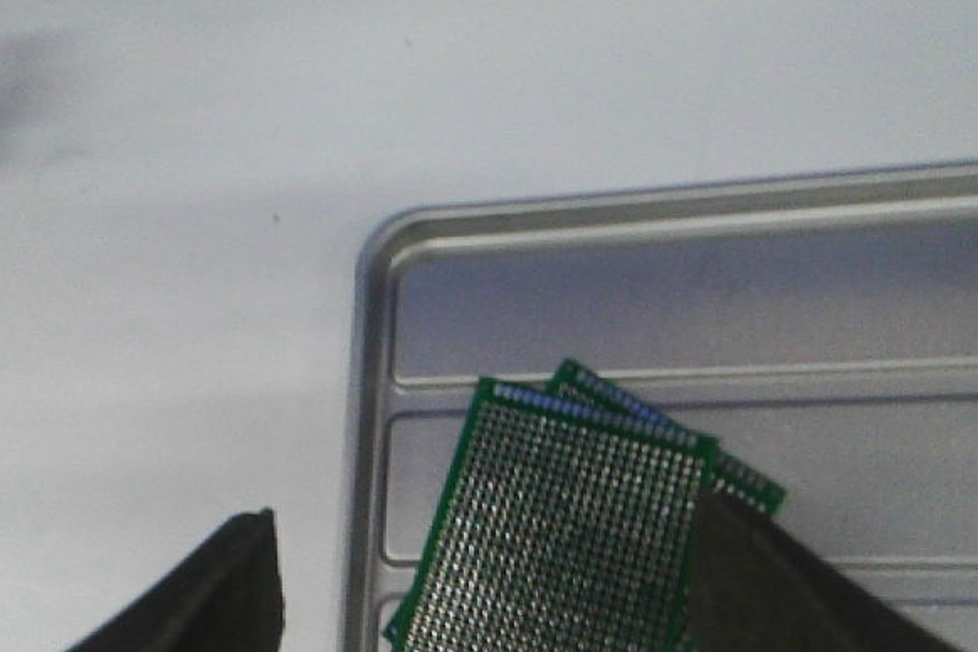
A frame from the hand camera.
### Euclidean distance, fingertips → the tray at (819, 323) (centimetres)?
12.7 cm

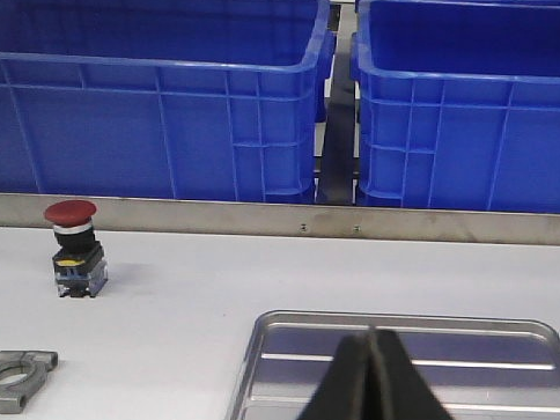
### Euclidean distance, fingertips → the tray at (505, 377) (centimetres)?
32.0 cm

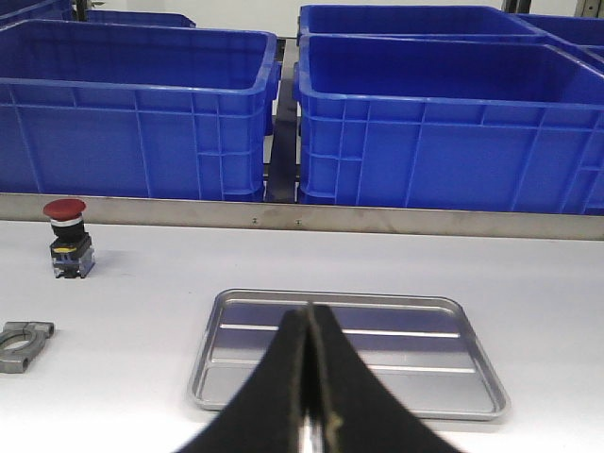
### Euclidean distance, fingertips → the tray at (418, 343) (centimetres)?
31.9 cm

